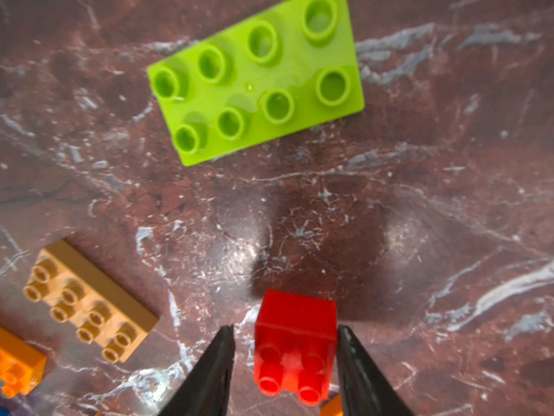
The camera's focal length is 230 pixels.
- the spot at pixel 64,93 vs the spot at pixel 339,51 nearer: The spot at pixel 339,51
- farther target (the spot at pixel 65,340, the spot at pixel 161,149): The spot at pixel 65,340
- camera-to-spot at pixel 537,138 distance: 2.7 inches
